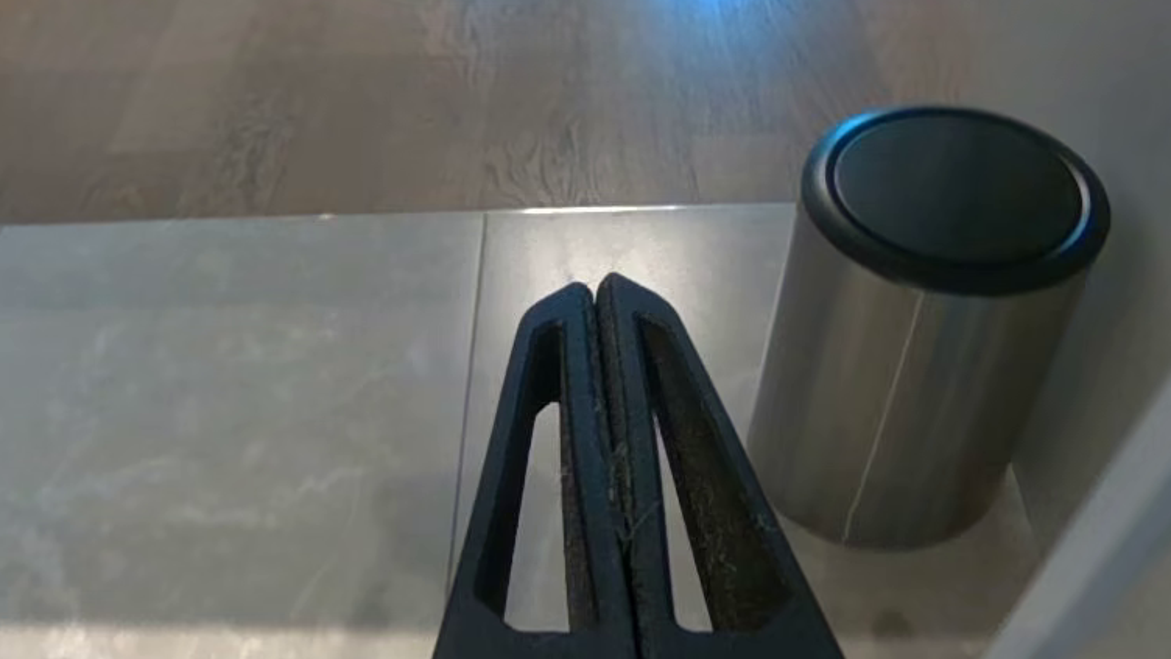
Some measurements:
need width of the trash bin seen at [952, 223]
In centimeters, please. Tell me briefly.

roughly 19.5 cm

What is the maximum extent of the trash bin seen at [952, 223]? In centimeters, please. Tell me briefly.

Around 35.6 cm, longest side.

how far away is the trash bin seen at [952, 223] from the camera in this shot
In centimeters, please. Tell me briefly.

Maybe 67.0 cm.

